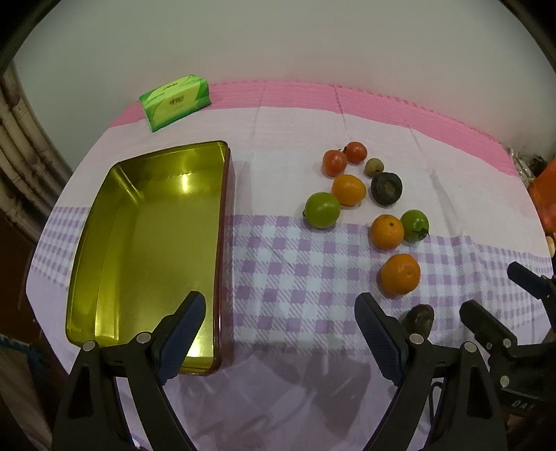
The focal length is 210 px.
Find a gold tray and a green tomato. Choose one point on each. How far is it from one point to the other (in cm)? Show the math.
Gold tray: pixel (155, 240), depth: about 21.5 cm
Green tomato: pixel (323, 209), depth: about 20.1 cm
Difference across the image: about 18.6 cm
Depth difference = 21.5 - 20.1 = 1.4 cm
Straight-line distance = sqrt(difference across the image^2 + depth difference^2) = sqrt(18.6^2 + 1.4^2) = 18.7 cm
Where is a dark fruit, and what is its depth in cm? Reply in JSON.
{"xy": [385, 190], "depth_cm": 22.5}
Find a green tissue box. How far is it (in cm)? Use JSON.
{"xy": [184, 96], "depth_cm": 31.2}
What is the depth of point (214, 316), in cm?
13.2
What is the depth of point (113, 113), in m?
0.459
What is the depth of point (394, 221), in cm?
19.6
